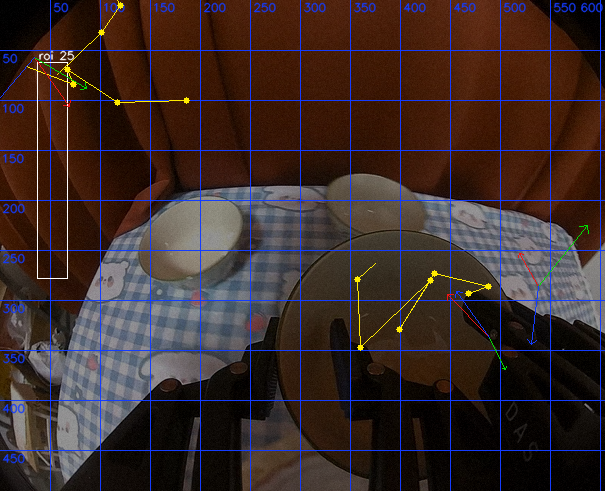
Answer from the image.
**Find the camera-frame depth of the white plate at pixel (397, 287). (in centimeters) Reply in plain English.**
Looks like 12.6 centimetres.

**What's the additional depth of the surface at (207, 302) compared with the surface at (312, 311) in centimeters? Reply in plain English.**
by 14.9 centimetres

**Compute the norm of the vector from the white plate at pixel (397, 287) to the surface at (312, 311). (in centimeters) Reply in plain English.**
I get 5.3 centimetres.

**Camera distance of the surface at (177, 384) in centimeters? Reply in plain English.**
It's roughly 6.2 centimetres from the lens.

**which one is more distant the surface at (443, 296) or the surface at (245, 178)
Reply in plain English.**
My answer is the surface at (245, 178).

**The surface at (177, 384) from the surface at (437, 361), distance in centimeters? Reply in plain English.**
About 13.5 centimetres.

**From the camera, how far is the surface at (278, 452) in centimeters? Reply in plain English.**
I'd say 13.5 centimetres.

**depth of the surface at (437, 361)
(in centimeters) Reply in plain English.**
Roughly 11.5 centimetres.

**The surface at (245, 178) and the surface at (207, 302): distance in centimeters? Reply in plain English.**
The distance is about 22.7 centimetres.

